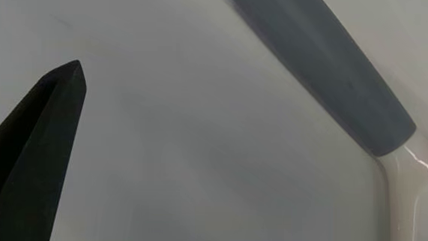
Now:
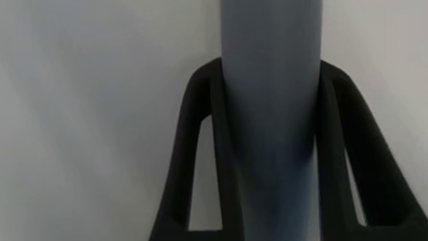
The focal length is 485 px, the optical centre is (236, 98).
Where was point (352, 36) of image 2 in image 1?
out of view
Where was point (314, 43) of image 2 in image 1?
[320, 6]
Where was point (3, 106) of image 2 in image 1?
[126, 107]
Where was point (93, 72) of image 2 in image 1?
[179, 69]
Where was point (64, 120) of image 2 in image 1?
[168, 106]
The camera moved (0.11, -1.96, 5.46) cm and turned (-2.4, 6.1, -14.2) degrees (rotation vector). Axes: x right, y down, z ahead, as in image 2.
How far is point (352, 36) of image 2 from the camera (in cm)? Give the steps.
Match in image 1: out of view, so can't triangulate
Estimated depth ~ 13.0 cm
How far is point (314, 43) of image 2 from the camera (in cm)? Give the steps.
Match in image 1: (320, 6)
Lens distortion: small
Without the rotation = (320, 6) rotated by (2.4, -6.1, 14.2) degrees = (291, 4)
Parallax in y = 4 - 43 = -39 px
Pixels from centre = 4 - 98 = -94 px
Depth = (focal length * move down - pixels from centre * move ahead) / parallax = (485 * (-1.96) - (-94) * 5.46) / (-39) = (-950.6 - (-513.24)) / (-39) = -437.36 / (-39) = 11.2 cm
